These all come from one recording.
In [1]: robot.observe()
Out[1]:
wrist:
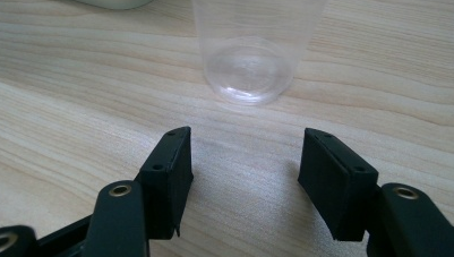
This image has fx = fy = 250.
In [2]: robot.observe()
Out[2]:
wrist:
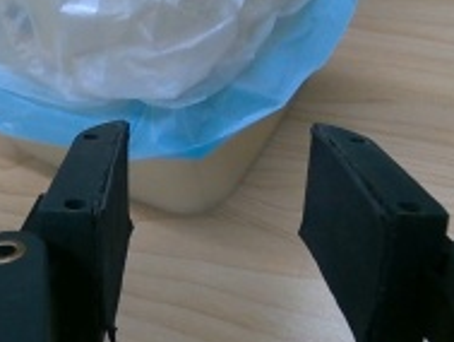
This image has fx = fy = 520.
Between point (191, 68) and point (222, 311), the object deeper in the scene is point (222, 311).
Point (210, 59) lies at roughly 5.6 inches from the camera.
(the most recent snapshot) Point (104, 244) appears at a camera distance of 3.0 inches.
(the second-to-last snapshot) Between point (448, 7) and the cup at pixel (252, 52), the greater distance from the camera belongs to point (448, 7).
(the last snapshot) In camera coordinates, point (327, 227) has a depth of 3.8 inches.
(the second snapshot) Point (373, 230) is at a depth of 3.1 inches.
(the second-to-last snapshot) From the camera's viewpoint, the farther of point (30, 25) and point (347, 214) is point (30, 25).
